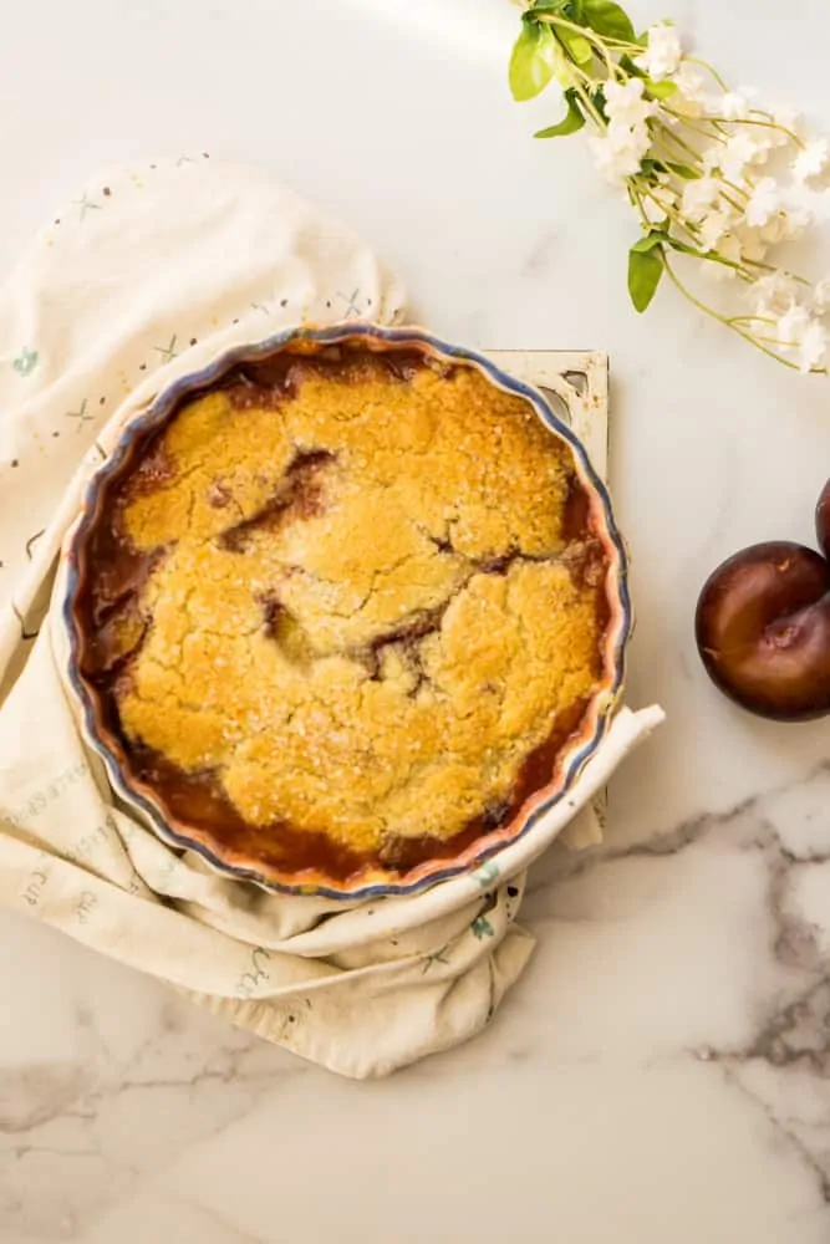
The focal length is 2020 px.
Q1. What's the minimum gripper opening that fits around the ceramic pie dish seen at (x=347, y=612)?
A) 13.5 cm
B) 7.4 cm
C) 24.8 cm
A1. C

Q2. Distance from the ceramic pie dish seen at (x=347, y=612) to the blue rim of dish seen at (x=157, y=419)?
A) 6.9 cm
B) 11.6 cm
A2. B

Q3. Find the true width of the blue rim of dish seen at (x=157, y=419).
A) 15.7 cm
B) 38.4 cm
C) 10.0 cm
D) 24.5 cm
A3. D

Q4. Find the true width of the green leaf seen at (x=531, y=60).
A4. 2.1 cm.

Q5. What depth would a depth sensor at the camera report for the blue rim of dish seen at (x=157, y=419)?
A) 360.7 cm
B) 86.4 cm
C) 176.6 cm
A5. B

